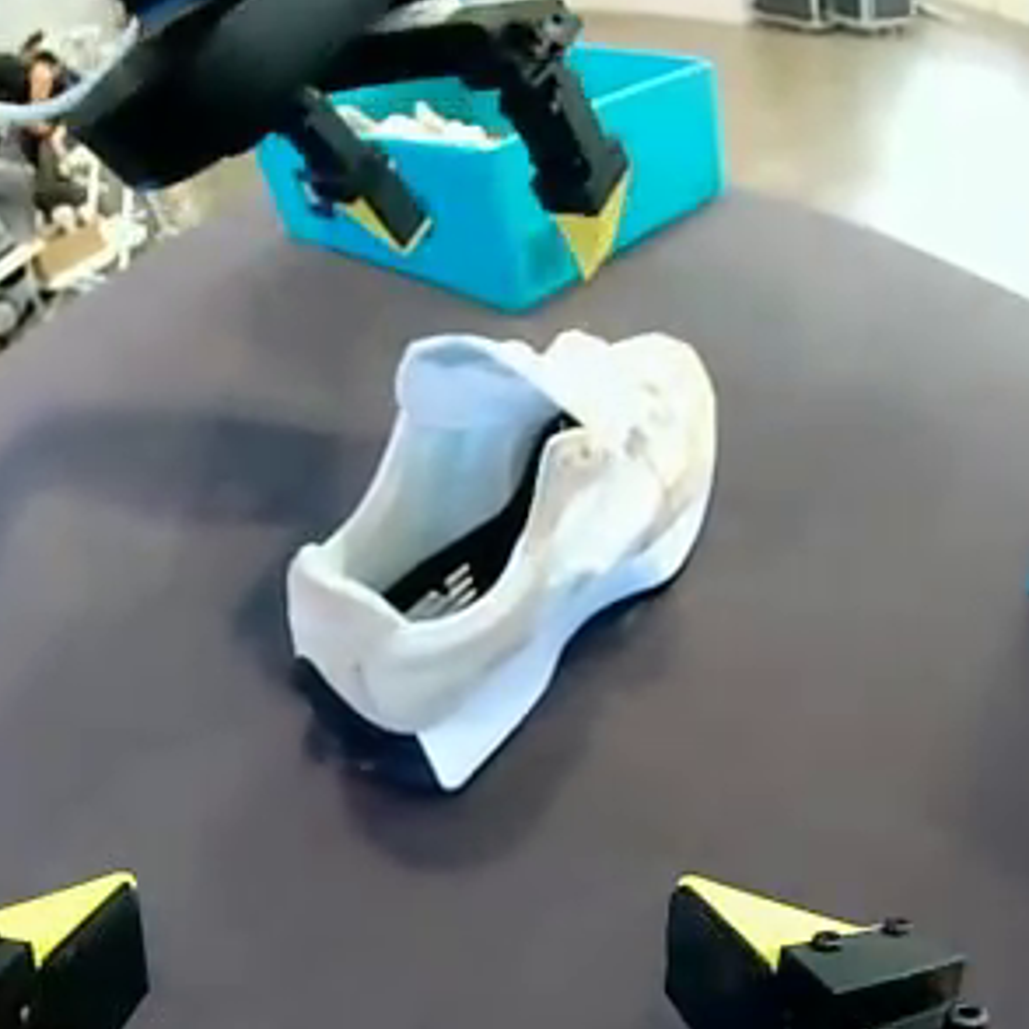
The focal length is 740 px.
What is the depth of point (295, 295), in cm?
64.0
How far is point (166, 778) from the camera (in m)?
0.37
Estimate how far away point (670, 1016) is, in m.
0.25
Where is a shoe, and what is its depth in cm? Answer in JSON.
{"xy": [596, 481], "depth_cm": 29.9}
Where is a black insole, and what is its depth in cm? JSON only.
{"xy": [467, 568], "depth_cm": 34.9}
